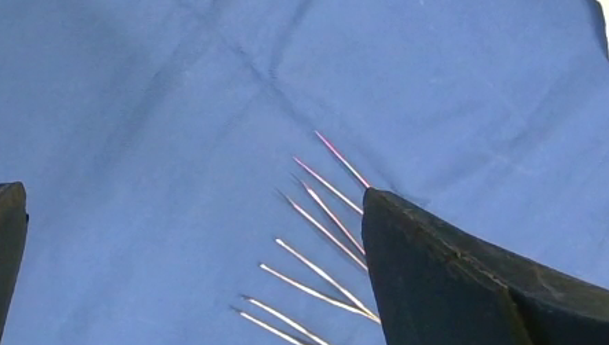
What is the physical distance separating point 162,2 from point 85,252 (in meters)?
0.125

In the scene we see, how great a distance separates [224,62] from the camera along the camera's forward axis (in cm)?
28.2

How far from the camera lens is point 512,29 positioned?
1.160ft

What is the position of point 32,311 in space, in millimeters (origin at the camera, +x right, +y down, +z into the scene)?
(-131, 68, 275)

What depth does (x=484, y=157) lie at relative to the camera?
0.371 meters

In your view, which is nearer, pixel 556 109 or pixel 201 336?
pixel 201 336

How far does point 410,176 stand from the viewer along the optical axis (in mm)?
351

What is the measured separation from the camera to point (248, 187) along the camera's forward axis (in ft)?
1.010

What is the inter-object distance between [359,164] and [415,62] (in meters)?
0.063

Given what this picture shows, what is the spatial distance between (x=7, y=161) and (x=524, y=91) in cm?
29.0

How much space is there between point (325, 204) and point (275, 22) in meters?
0.103

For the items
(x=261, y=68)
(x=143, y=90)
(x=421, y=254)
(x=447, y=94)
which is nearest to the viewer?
(x=421, y=254)

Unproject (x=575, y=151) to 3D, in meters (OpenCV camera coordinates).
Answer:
(0.166, -0.014, 0.402)

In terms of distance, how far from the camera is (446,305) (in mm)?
105

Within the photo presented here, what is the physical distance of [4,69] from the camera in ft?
0.780

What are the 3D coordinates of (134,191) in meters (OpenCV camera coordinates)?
(-0.083, 0.010, 0.281)

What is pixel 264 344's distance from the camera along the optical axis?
13.46 inches

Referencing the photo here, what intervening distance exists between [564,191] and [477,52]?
0.119 m

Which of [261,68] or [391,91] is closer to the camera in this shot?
[261,68]

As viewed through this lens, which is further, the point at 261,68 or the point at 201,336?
the point at 201,336

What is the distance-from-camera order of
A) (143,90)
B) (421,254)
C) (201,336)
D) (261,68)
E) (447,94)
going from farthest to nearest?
(447,94)
(201,336)
(261,68)
(143,90)
(421,254)

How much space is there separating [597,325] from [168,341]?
0.275 meters

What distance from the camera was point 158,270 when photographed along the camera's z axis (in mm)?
299
